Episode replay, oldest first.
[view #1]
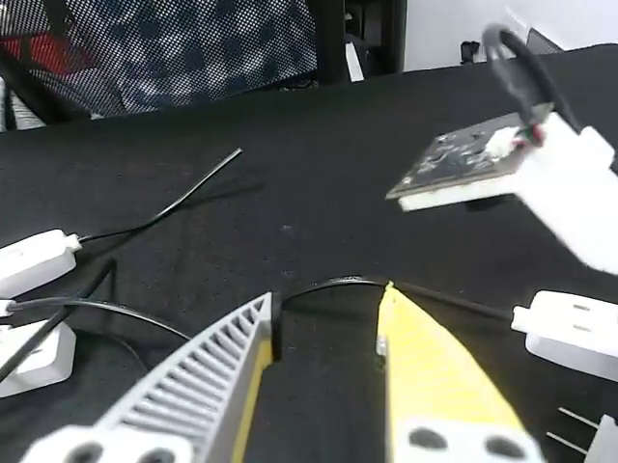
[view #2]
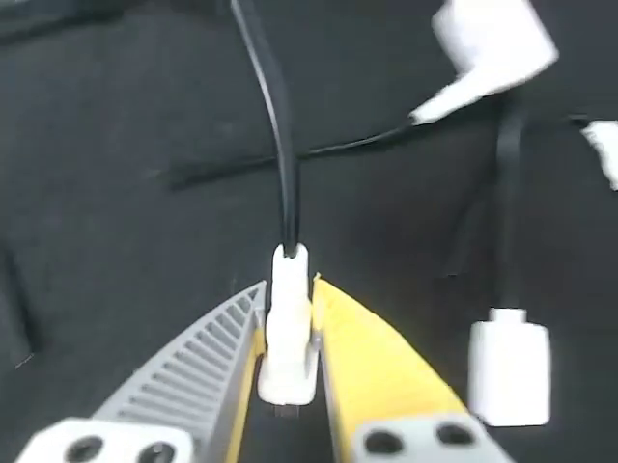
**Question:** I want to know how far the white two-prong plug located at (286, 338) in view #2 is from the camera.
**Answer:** about 119 mm

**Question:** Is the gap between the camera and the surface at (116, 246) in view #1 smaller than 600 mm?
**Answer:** yes

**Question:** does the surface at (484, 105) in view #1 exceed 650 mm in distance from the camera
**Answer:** no

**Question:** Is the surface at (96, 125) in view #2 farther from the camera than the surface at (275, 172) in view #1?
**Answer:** no

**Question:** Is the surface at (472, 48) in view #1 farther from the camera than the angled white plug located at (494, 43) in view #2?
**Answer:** yes

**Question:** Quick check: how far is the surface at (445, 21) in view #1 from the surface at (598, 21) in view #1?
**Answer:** about 547 mm

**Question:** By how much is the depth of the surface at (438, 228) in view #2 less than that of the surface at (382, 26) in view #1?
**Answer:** 1278 mm

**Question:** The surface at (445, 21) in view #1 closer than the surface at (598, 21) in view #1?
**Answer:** no

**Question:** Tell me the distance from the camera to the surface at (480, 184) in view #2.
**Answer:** about 231 mm

